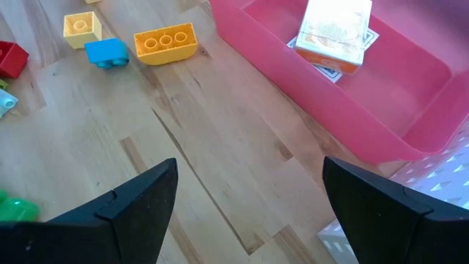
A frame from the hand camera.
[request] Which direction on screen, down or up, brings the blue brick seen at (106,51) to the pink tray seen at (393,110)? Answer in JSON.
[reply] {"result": "down"}
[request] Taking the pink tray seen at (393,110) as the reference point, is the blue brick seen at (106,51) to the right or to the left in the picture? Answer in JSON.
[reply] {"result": "left"}
